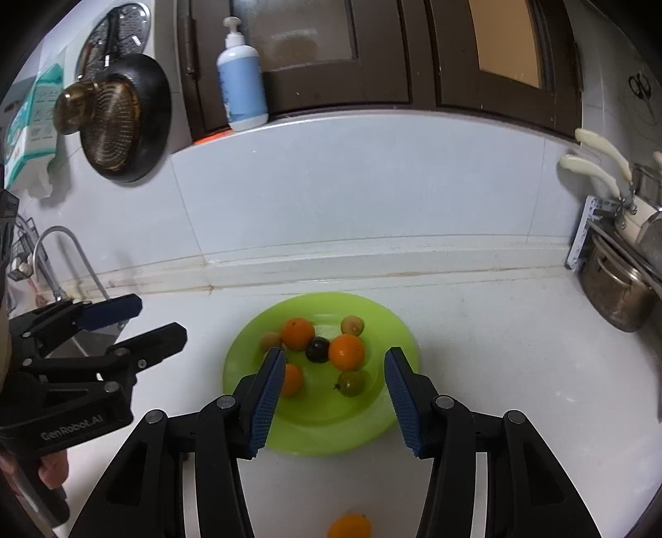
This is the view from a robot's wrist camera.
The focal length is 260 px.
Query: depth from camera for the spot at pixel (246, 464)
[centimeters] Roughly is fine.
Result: Depth: 19 cm.
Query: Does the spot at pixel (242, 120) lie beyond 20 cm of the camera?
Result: yes
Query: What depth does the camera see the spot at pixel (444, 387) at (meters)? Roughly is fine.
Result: 0.24 m.
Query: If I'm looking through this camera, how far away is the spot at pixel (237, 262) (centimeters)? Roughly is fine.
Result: Around 40 cm.
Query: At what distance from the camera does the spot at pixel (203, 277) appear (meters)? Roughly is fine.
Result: Estimated at 0.41 m.
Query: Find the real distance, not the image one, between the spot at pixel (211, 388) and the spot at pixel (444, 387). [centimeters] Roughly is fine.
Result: I get 27 cm.
